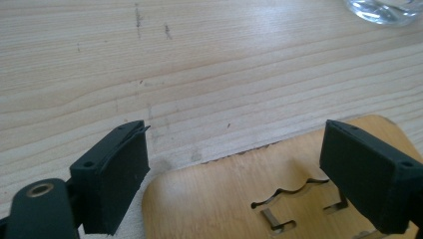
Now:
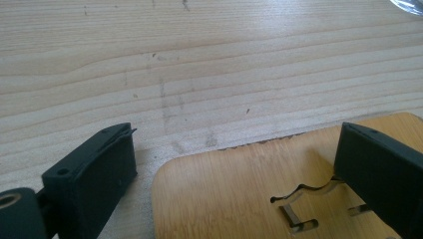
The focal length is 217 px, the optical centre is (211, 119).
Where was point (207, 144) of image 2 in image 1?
[192, 159]
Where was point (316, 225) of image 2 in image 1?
[295, 226]
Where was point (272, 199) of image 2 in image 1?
[253, 205]
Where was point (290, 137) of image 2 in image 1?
[267, 146]
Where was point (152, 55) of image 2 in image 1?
[139, 82]
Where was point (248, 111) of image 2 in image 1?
[229, 125]
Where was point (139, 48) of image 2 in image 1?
[127, 77]
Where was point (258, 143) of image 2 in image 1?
[238, 154]
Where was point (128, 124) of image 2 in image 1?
on the gripper
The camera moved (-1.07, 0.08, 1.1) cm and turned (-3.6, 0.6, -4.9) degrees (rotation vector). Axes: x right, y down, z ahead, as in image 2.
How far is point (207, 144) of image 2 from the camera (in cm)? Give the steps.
Same point in image 1: (192, 159)
Lens distortion: small
Without the rotation = (192, 159) rotated by (3.6, -0.6, 4.9) degrees = (187, 143)
Parallax in x = 187 − 207 = -20 px
Pixels from centre = 187 − 211 = -24 px
Depth = (focal length × move right − pixels from centre × move ahead) ÷ parallax = (217 × (-1.07) − (-24) × 1.1) ÷ (-20) = (-232.19 − (-26.4)) ÷ (-20) = -205.79 ÷ (-20) = 10.3 cm
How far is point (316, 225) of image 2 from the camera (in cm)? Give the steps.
Same point in image 1: (295, 226)
Lens distortion: small
Without the rotation = (295, 226) rotated by (3.6, -0.6, 4.9) degrees = (281, 216)
Parallax in x = 281 − 316 = -35 px
Pixels from centre = 281 − 211 = 70 px
Depth = (focal length × move right − pixels from centre × move ahead) ÷ parallax = (217 × (-1.07) − 70 × 1.1) ÷ (-35) = (-232.19 − 77) ÷ (-35) = -309.19 ÷ (-35) = 8.8 cm
